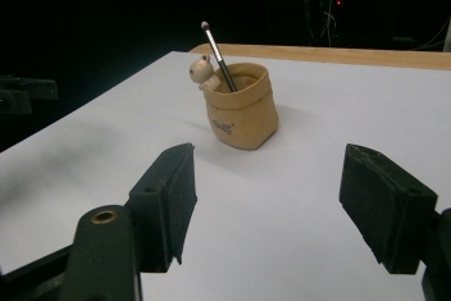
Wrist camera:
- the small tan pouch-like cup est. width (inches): 3.0
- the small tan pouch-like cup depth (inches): 11.4
